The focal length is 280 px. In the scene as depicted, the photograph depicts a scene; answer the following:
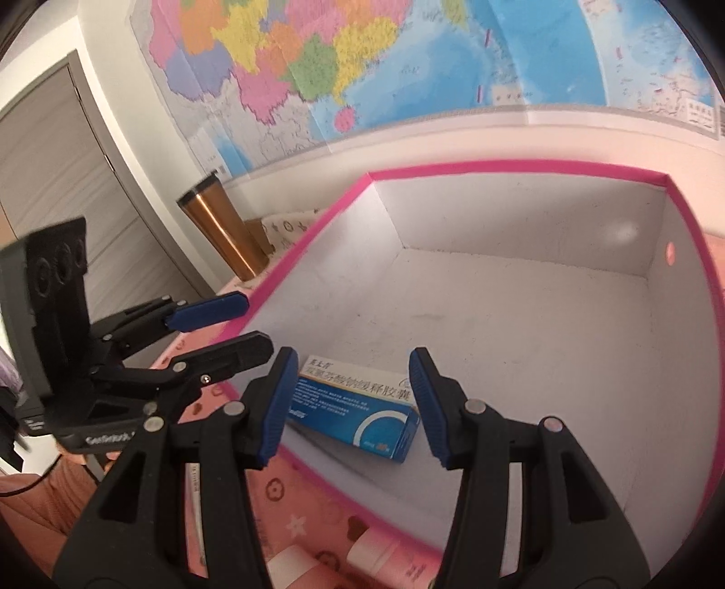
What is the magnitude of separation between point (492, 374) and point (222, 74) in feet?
1.750

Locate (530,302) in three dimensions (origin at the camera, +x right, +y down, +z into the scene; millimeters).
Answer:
(153, 15, 203)

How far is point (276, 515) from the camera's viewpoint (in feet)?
0.523

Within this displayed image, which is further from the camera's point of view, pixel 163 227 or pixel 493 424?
pixel 163 227

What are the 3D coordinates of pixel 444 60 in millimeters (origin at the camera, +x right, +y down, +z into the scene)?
(80, -194, 173)

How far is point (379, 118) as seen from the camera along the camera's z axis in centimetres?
26.0

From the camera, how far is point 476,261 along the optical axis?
26.5cm

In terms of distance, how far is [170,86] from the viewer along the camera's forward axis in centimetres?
40.9

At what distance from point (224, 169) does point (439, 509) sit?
659 millimetres

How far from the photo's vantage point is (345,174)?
1.151 feet

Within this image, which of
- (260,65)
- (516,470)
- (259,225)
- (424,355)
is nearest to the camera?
(424,355)

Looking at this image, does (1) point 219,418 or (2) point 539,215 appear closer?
(1) point 219,418

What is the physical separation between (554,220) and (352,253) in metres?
0.193

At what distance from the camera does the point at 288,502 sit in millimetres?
167

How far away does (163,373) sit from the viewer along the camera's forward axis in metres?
0.100

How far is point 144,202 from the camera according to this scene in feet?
3.438

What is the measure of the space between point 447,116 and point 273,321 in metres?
0.239

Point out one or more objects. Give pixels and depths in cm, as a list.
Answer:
- pink storage box (498, 166): 18.8 cm
- copper tumbler (222, 231): 42.6 cm
